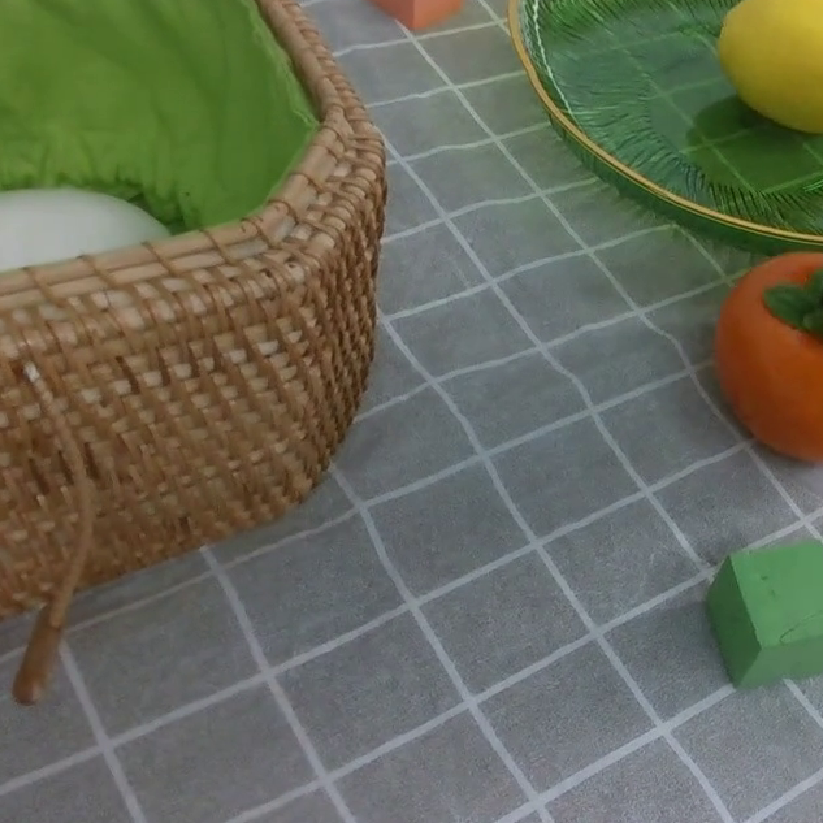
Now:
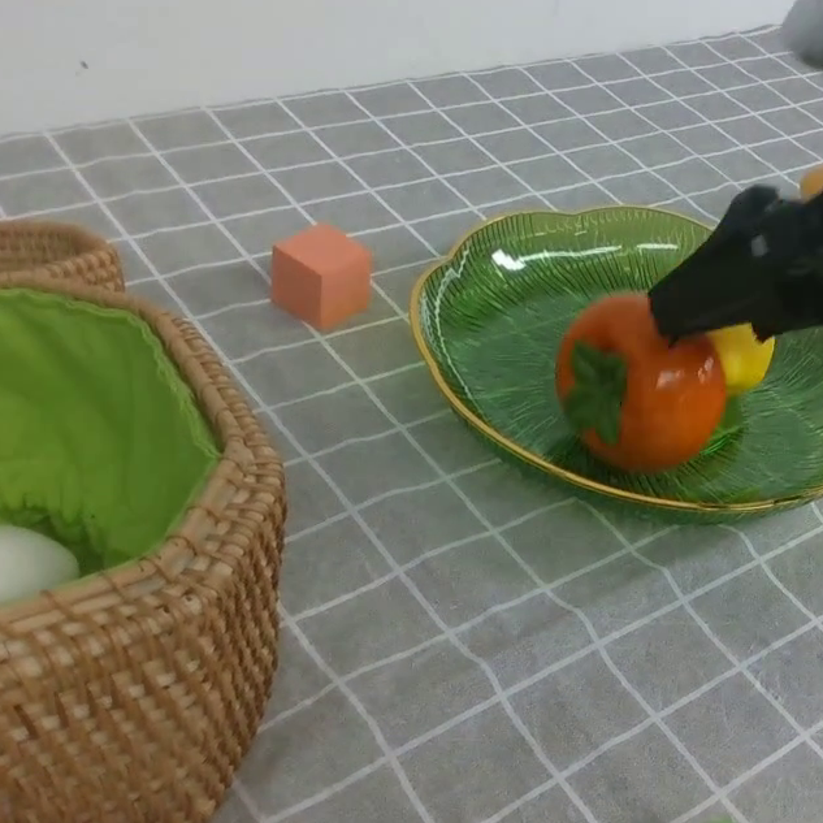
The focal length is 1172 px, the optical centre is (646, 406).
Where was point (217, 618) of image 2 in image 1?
[319, 290]
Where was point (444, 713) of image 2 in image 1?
[534, 421]
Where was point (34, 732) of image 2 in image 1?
[136, 386]
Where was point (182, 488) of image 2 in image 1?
[280, 159]
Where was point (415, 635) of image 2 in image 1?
[508, 345]
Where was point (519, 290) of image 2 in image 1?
[621, 2]
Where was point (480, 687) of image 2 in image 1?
[571, 400]
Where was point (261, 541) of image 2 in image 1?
[363, 219]
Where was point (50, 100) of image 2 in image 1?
out of view
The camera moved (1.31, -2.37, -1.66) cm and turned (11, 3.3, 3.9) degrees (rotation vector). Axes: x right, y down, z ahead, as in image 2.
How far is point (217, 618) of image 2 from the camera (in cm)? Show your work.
Same point in image 1: (319, 290)
Lens distortion: small
With the camera's turn undone = (319, 290) rotated by (-11, -3.3, -3.9) degrees = (245, 541)
Disparity in y = 541 - 618 = -77 px
Pixels from centre = 541 - 406 = 135 px
Depth = (focal length * move down - pixels from centre * move ahead) / disparity = (1172 * (-2.37) - 135 * (-1.66)) / (-77) = (-2777.64 - (-224.1)) / (-77) = -2553.54 / (-77) = 33.2 cm
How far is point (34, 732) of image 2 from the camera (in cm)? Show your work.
Same point in image 1: (136, 386)
Lens distortion: small
With the camera's turn undone = (136, 386) rotated by (-11, -3.3, -3.9) degrees = (51, 655)
Disparity in y = 655 - 732 = -77 px
Pixels from centre = 655 - 406 = 249 px
Depth = (focal length * move down - pixels from centre * move ahead) / disparity = (1172 * (-2.37) - 249 * (-1.66)) / (-77) = (-2777.64 - (-413.34)) / (-77) = -2364.3 / (-77) = 30.7 cm
